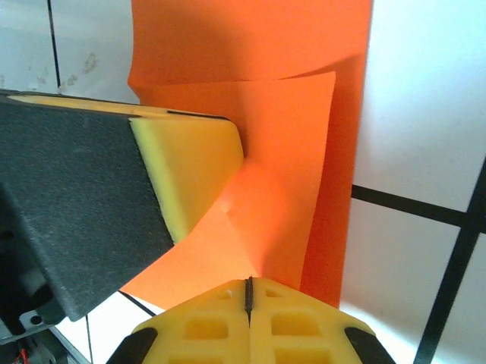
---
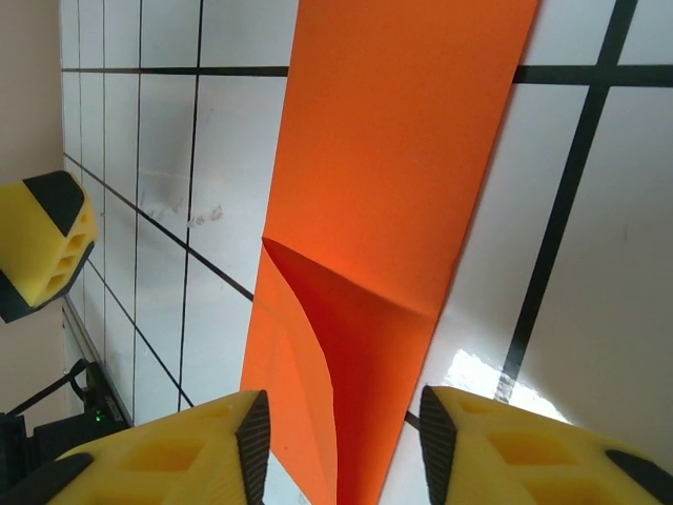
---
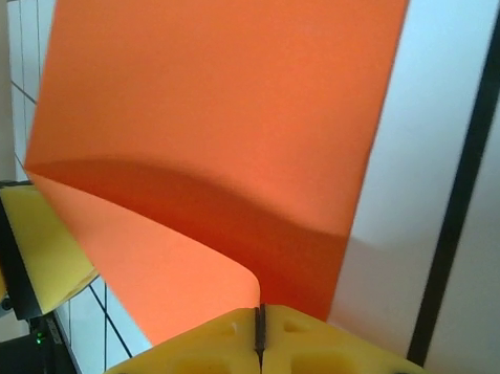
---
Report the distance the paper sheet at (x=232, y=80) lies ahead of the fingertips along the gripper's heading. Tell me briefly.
Around 4.6 centimetres forward.
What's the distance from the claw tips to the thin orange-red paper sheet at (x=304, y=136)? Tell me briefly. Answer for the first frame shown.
5.2 centimetres, roughly.
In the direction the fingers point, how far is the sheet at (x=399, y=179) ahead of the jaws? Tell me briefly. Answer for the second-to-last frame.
Around 5.4 centimetres to go.
